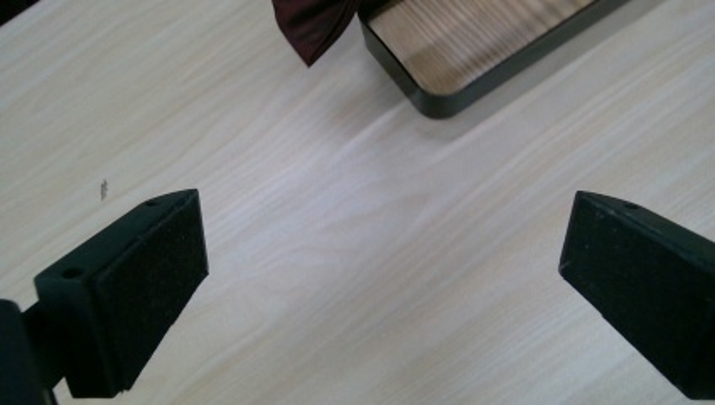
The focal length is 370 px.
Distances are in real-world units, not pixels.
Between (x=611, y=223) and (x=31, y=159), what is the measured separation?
0.383 m

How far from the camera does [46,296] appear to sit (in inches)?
2.19

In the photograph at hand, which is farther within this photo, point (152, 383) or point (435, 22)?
point (435, 22)

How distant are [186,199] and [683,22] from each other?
12.11 inches

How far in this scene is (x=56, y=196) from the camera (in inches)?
10.89

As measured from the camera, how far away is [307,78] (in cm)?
26.7

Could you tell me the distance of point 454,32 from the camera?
249 millimetres

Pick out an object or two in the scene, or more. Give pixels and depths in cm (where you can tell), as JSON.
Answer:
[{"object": "tray", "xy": [471, 58], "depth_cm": 24.1}, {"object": "bow tie", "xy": [311, 26]}]

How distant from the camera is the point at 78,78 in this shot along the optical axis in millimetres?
305

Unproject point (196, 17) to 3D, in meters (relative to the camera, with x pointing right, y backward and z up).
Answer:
(-0.134, -0.301, 0.153)

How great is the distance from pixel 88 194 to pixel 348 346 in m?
0.224

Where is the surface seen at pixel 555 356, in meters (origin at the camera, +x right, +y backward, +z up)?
(0.106, -0.195, -0.082)

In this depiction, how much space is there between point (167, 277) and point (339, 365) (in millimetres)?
158

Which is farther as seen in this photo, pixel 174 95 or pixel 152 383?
pixel 174 95

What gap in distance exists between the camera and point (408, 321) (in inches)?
8.32

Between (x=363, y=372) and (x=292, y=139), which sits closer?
(x=363, y=372)

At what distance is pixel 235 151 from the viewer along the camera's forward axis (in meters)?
0.261

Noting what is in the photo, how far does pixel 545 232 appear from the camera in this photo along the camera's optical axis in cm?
21.2
